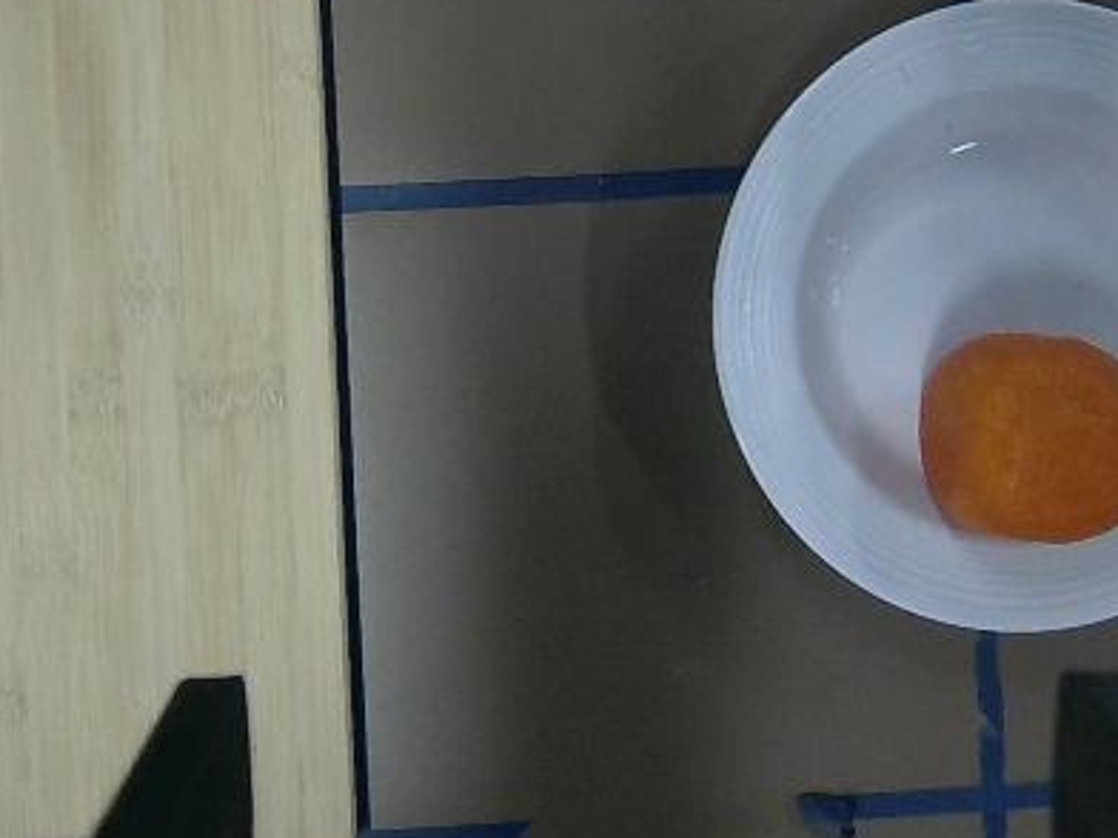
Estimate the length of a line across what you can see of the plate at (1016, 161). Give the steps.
Actual size ≈ 22.3 cm
Opposite edges: (993, 0), (1045, 628)
Apparent size = √((1045 − 993)² + (628 − 0)²) = 630 px
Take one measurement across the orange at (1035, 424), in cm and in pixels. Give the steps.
Actual size ≈ 6.8 cm
Opposite edges: (1035, 334), (1035, 540)
Apparent size = 540 − 334 = 206 px
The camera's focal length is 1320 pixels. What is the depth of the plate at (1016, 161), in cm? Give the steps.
Distance = focal length × actual size / apparent size = 1320 × 22.3 / 630 = 46.7 cm
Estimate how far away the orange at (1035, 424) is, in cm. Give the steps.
Distance = focal length × actual size / apparent size = 1320 × 6.8 / 206 = 43.6 cm
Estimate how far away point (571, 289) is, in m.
0.49
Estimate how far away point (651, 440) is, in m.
0.49
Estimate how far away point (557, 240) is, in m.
0.49
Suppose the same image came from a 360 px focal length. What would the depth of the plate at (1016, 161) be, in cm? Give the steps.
Distance = focal length × actual size / apparent size = 360 × 22.3 / 630 = 12.7 cm
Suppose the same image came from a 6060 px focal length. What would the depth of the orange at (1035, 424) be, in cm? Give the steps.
Distance = focal length × actual size / apparent size = 6060 × 6.8 / 206 = 200.0 cm
